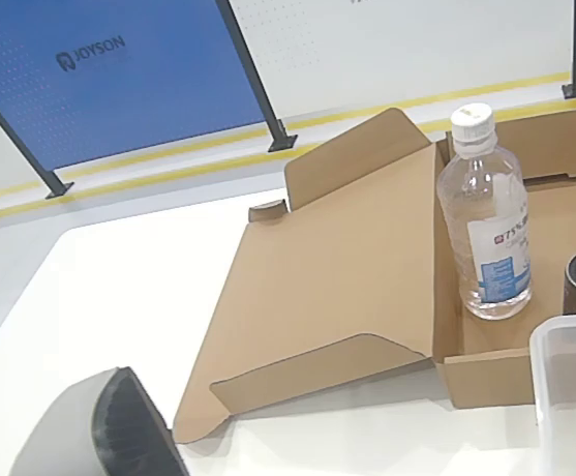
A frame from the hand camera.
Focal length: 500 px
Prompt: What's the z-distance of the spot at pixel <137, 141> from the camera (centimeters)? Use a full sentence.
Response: The z-distance from the camera to the spot at pixel <137, 141> is 323.9 centimeters.

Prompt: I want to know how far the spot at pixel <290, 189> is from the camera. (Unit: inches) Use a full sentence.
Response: The camera sees the spot at pixel <290, 189> at a depth of 26.2 inches.

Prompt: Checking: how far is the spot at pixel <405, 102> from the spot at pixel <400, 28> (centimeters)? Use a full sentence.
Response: As the crow flies, the spot at pixel <405, 102> to the spot at pixel <400, 28> is 33.5 centimeters.

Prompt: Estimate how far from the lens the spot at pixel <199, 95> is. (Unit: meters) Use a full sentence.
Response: Relative to the camera, the spot at pixel <199, 95> sits at a depth of 2.940 meters.

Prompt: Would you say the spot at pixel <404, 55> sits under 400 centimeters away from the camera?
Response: yes

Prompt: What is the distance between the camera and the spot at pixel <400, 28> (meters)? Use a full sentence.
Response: The camera sees the spot at pixel <400, 28> at a depth of 2.448 meters.

